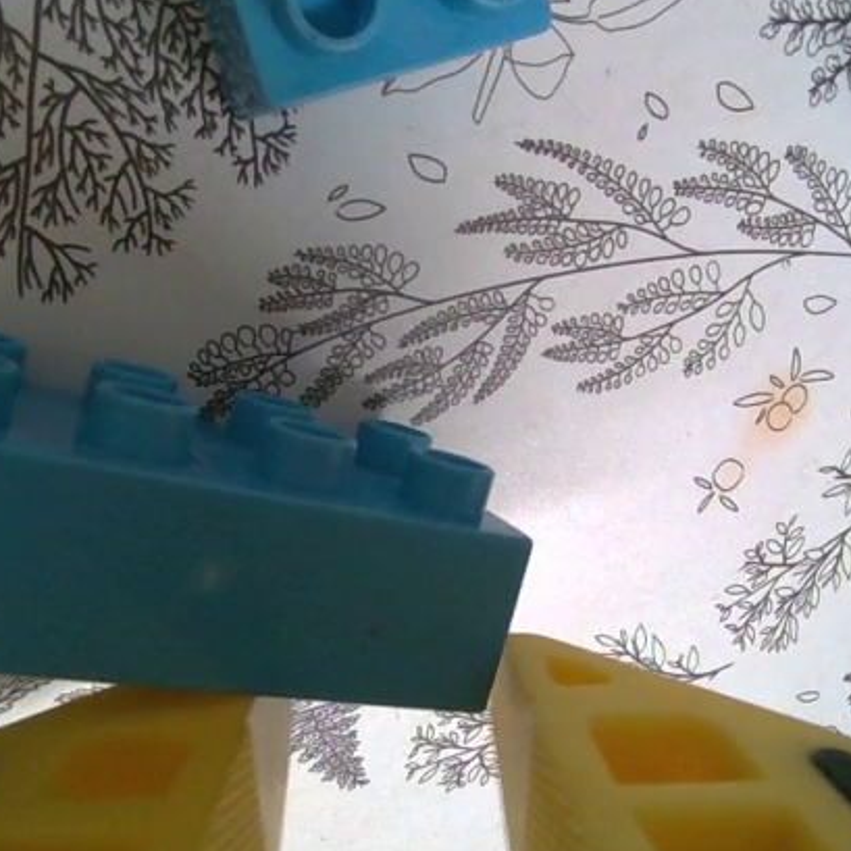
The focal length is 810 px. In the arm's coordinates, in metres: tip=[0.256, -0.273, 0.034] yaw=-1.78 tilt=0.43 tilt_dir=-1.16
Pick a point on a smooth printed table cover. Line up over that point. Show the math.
Smooth printed table cover: at (643, 290)
Where the gripper would land: (393, 670)
Error right in the image ≈ 0.046 m
Error up in the image ≈ 0.040 m
Image right, in the arm's axes = (cos(yaw), sin(yaw)) = (cos(-1.78), sin(-1.78)) = (-0.208, -0.978)
Image up, in the arm's axes = (-sin(yaw), cos(yaw)) = (0.978, -0.208)
Move = error right × image right + error up × image up = 0.046 × (-0.208, -0.978) + 0.040 × (0.978, -0.208) = (0.030, -0.053) m
Target = tip + move = (0.256, -0.273) + (0.030, -0.053) = (0.286, -0.326) m
Length of the move = √(0.030² + (-0.053)²) = 0.061 m
Lined up to begin with (within 0.02 m)? 0.061 ≥ 0.02, so no
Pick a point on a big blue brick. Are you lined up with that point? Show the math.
Big blue brick: at (144, 539)
Where the gripper would land: (393, 670)
Error right in the image ≈ -0.027 m
Error up in the image ≈ 0.026 m
Image right, in the arm's axes = (cos(yaw), sin(yaw)) = (cos(-1.78), sin(-1.78)) = (-0.208, -0.978)
Image up, in the arm's axes = (-sin(yaw), cos(yaw)) = (0.978, -0.208)
Move = error right × image right + error up × image up = -0.027 × (-0.208, -0.978) + 0.026 × (0.978, -0.208) = (0.031, 0.021) m
Target = tip + move = (0.256, -0.273) + (0.031, 0.021) = (0.287, -0.252) m
Length of the move = √(0.031² + 0.021²) = 0.037 m
Lined up (within 0.02 m)? 0.037 ≥ 0.02, so no
